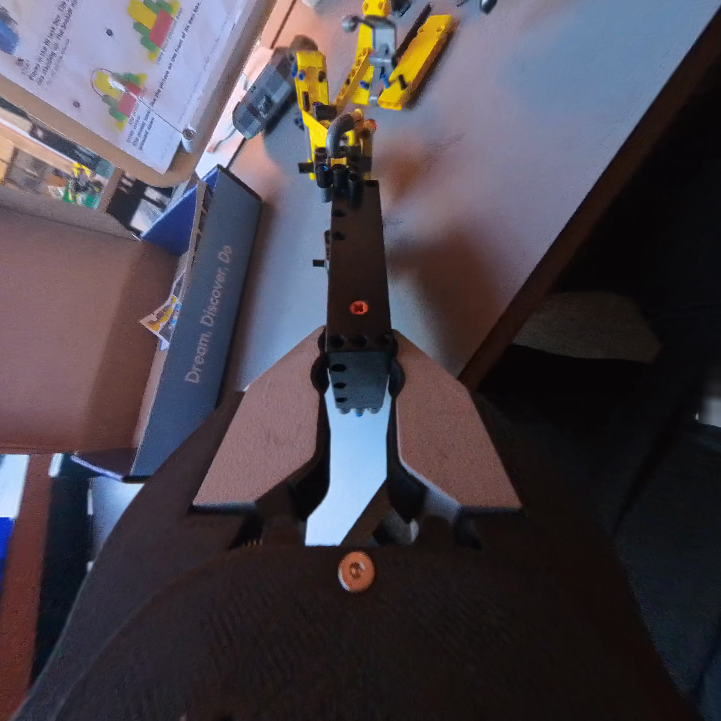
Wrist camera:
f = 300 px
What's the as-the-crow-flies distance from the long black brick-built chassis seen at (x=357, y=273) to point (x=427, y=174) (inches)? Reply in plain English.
A string stretched from the long black brick-built chassis seen at (x=357, y=273) to point (x=427, y=174) would measure 5.4 inches.
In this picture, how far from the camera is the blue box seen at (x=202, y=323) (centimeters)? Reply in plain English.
The estimated depth of the blue box seen at (x=202, y=323) from the camera is 29.0 centimeters.
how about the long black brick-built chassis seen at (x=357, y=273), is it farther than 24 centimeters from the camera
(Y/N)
N.
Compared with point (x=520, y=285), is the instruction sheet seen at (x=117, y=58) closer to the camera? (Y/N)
N.
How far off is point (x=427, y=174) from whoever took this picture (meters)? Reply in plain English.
The range from the camera to point (x=427, y=174) is 0.213 meters.
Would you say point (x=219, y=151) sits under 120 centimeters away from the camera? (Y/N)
Y.
